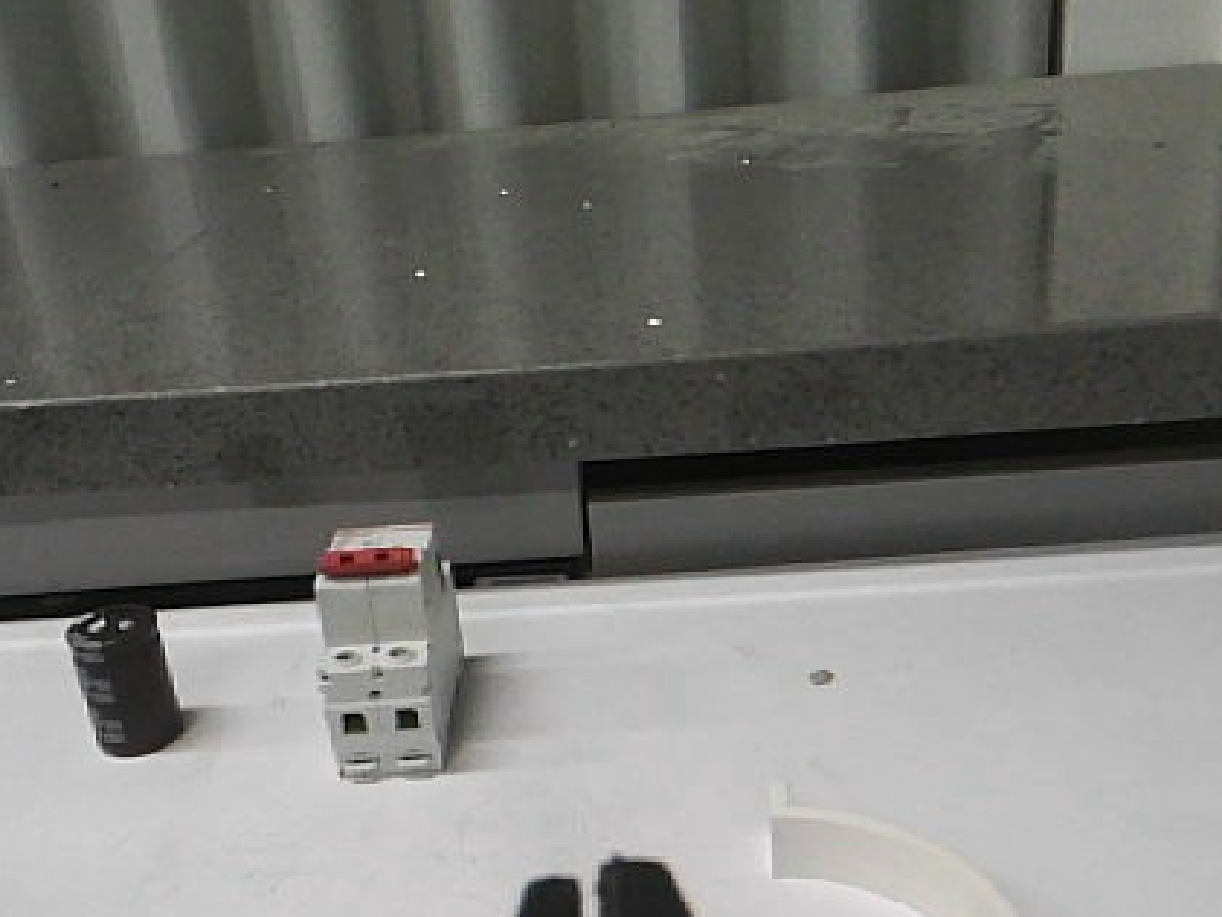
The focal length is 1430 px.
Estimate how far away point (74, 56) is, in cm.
107.4
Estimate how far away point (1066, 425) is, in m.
0.546
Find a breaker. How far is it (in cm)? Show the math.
Position in the image: (381, 581)
Edge pixels: (386, 526), (395, 773)
Size in the image = sqrt((395 - 386)^2 + (773 - 526)^2) = 247 px
Real size ≈ 8.3 cm
Depth = focal length * real size / size in the image = 1430 * 8.3 / 247 = 48.1 cm
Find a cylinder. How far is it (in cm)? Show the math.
Position in the image: (117, 654)
Edge pixels: (104, 608), (148, 752)
Size in the image = sqrt((148 - 104)^2 + (752 - 608)^2) = 151 px
Real size ≈ 5.3 cm
Depth = focal length * real size / size in the image = 1430 * 5.3 / 151 = 50.2 cm
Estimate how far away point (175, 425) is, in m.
0.552
